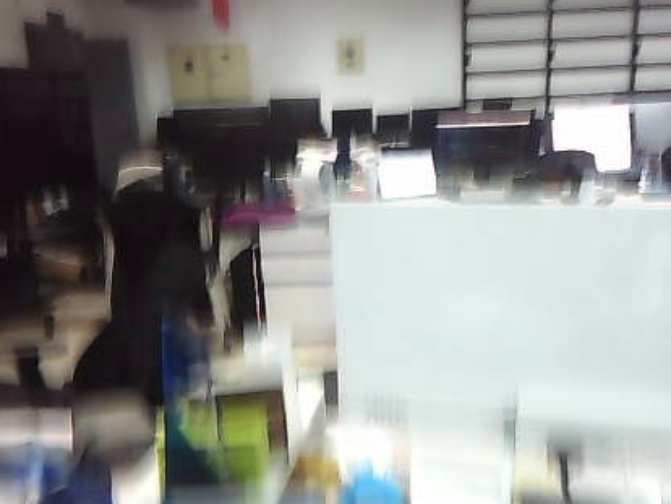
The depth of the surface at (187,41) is 5.788 meters.
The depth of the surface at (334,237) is 0.907 meters.
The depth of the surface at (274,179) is 4.092 meters.
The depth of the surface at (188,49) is 5.807 meters.
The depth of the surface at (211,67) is 5.788 meters.
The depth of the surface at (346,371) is 0.947 meters.
